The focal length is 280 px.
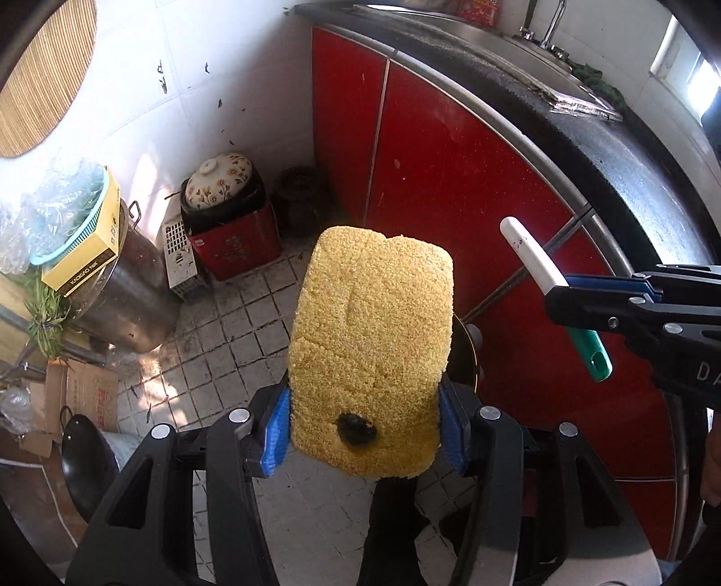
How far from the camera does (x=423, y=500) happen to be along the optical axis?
0.66 metres

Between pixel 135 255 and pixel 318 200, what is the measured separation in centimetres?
61.9

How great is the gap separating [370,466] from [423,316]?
61 millimetres

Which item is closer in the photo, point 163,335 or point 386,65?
point 386,65

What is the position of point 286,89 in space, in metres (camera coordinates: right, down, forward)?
(-0.233, -0.625, 0.661)

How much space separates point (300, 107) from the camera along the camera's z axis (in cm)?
74.6

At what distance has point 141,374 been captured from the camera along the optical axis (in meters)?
0.74

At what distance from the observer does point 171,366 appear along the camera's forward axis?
77.4cm

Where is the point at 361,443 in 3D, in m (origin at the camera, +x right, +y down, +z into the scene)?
(0.000, 0.052, 0.085)

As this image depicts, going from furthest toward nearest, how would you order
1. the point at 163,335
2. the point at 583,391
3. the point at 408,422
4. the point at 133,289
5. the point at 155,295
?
1. the point at 163,335
2. the point at 155,295
3. the point at 133,289
4. the point at 583,391
5. the point at 408,422

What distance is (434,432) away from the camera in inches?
3.44

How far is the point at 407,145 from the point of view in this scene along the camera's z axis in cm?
44.8

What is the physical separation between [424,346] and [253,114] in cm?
89.8

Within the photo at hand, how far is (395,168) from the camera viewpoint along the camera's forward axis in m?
0.52

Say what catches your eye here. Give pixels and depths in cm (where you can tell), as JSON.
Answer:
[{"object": "steel pot", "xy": [131, 297], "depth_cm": 58.6}, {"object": "floral ceramic pot", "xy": [218, 180], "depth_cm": 65.9}, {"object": "black wok", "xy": [83, 455]}, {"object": "large yellow sponge", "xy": [373, 342], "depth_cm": 10.0}]

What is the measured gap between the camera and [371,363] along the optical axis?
0.10 metres

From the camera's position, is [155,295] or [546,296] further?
[155,295]
